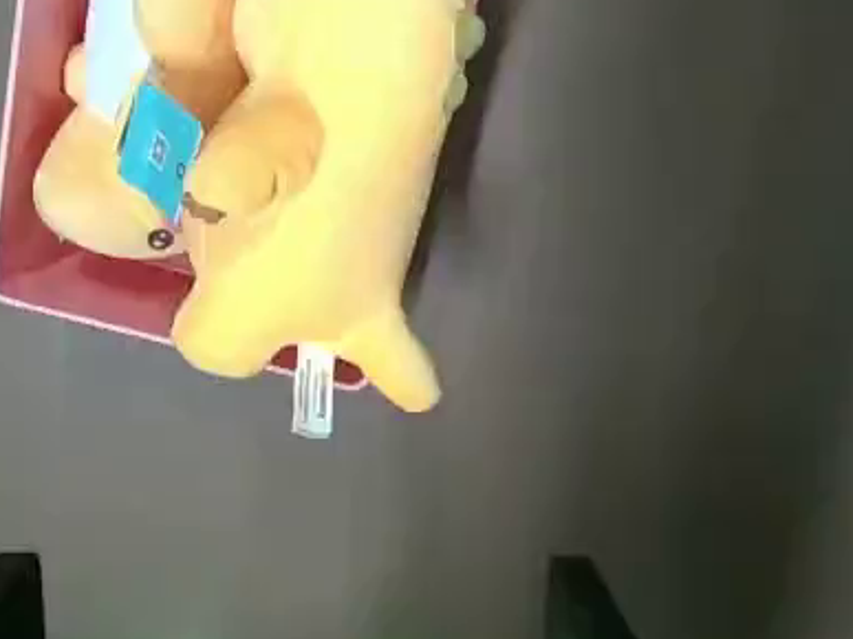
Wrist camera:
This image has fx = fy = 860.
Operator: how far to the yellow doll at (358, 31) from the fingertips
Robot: 292 millimetres
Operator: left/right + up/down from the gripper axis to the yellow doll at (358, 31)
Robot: right by 10 millimetres, up by 139 millimetres
